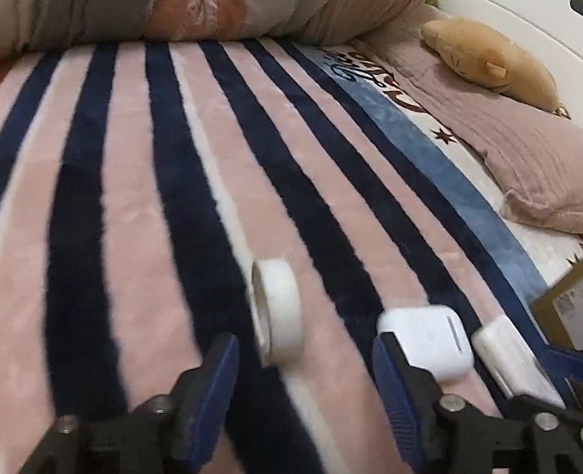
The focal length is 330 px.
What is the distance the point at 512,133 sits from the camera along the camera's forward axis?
0.32 metres

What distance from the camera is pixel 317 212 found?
0.21 meters

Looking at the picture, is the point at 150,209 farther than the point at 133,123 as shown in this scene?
No

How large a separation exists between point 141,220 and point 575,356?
254 mm

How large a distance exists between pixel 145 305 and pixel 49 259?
0.06m

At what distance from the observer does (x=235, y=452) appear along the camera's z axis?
0.10m

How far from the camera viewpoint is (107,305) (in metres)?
0.13

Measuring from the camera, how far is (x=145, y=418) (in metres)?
0.07

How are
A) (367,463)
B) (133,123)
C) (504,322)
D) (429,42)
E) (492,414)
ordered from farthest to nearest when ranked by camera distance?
(429,42) → (133,123) → (504,322) → (492,414) → (367,463)

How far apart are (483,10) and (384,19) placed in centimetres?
47.1

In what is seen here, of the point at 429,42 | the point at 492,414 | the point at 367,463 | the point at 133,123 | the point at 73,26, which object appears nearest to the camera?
the point at 367,463

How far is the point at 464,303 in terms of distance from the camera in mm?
194

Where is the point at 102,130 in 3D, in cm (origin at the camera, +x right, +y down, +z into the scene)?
(-14.2, -8.1, 21.1)

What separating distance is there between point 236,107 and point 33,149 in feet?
0.58

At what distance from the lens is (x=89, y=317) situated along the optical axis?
0.399ft

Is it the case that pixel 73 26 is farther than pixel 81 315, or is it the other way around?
pixel 73 26

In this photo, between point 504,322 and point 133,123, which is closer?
point 504,322

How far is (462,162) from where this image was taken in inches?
13.35

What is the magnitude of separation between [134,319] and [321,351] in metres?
0.09

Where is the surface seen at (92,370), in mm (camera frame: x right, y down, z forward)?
(-80, 51, 107)

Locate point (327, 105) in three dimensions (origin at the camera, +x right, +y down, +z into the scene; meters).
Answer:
(0.037, -0.141, 0.335)

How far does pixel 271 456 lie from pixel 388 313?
9.0 cm

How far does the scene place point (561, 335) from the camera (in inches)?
7.28
